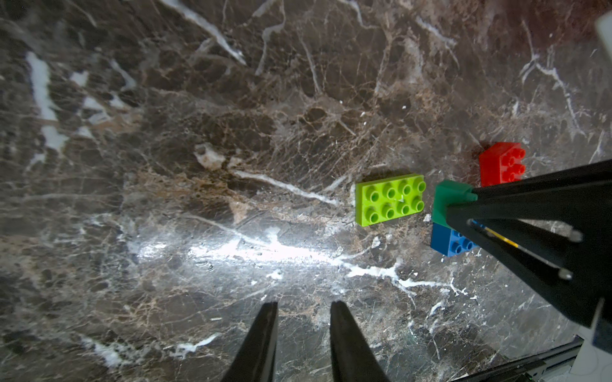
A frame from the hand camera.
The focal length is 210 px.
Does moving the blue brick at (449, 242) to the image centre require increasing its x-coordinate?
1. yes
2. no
2
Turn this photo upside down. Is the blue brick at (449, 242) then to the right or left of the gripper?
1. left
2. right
1
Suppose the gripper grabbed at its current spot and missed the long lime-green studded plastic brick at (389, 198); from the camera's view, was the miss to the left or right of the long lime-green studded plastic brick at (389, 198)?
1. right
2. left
2
